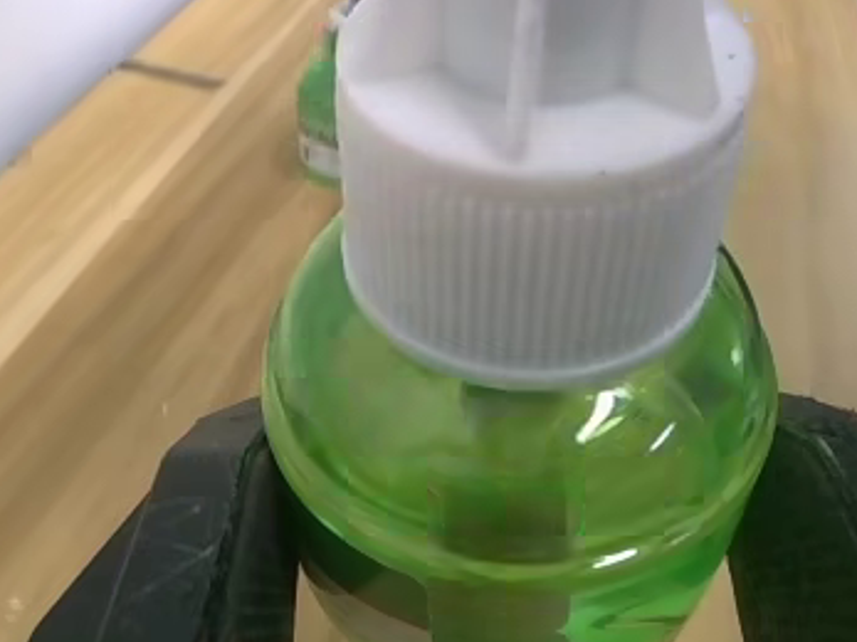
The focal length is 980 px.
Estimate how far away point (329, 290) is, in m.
0.076
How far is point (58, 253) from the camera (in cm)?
29.7
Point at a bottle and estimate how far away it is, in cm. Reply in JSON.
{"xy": [522, 393], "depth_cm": 6.7}
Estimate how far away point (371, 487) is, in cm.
7.3
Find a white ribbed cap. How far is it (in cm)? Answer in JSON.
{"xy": [551, 67], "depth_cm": 5.8}
